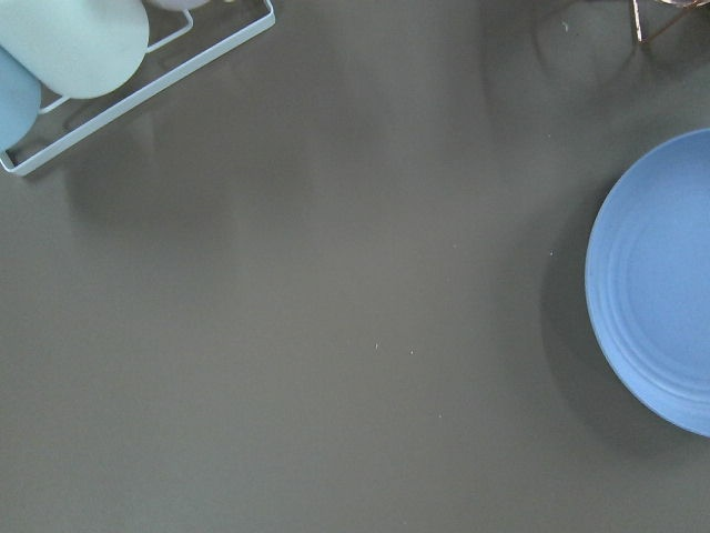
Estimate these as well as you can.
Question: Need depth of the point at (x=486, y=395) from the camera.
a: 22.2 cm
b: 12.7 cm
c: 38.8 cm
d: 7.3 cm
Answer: c

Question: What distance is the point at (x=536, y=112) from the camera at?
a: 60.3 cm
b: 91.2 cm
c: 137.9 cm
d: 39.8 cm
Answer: d

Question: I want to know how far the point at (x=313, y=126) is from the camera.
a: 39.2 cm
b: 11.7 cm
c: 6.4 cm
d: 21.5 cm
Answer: a

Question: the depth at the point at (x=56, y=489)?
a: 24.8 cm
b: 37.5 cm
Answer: b

